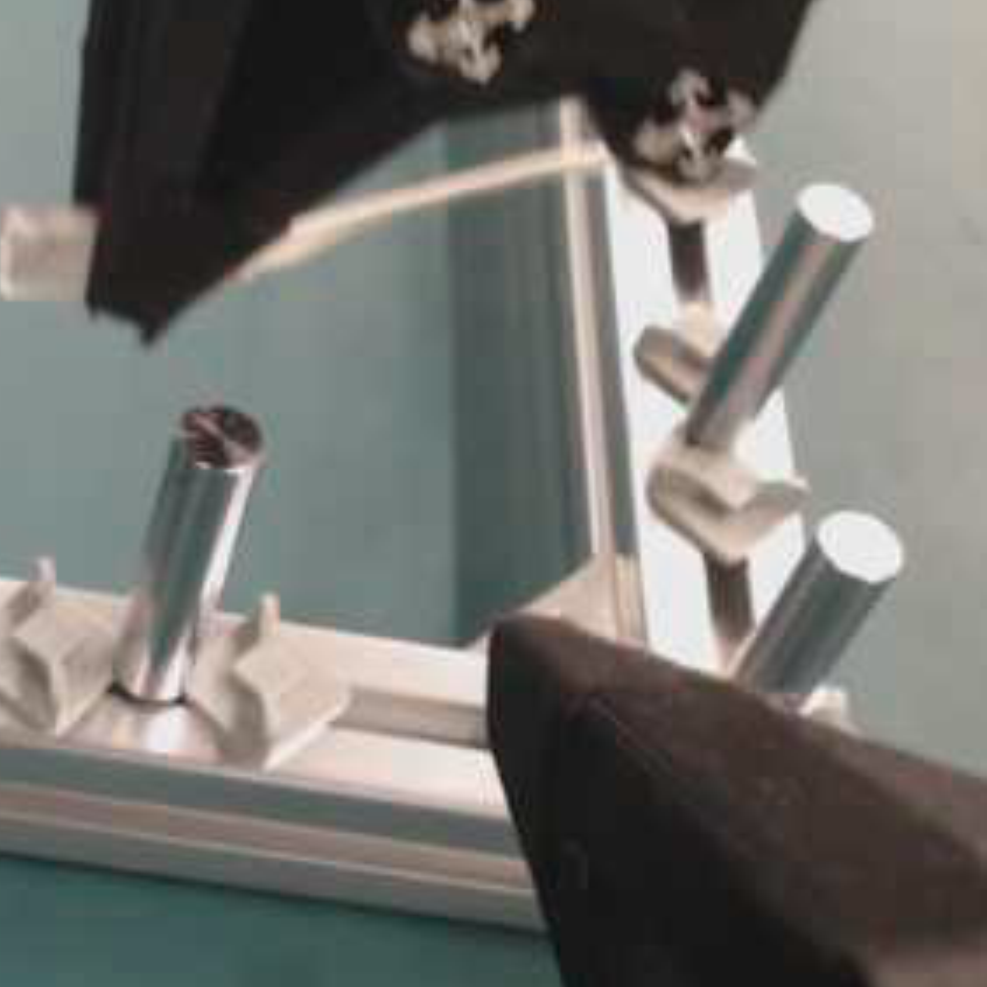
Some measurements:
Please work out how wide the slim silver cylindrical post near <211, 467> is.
1.2 cm
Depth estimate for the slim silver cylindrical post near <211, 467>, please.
28.4 cm
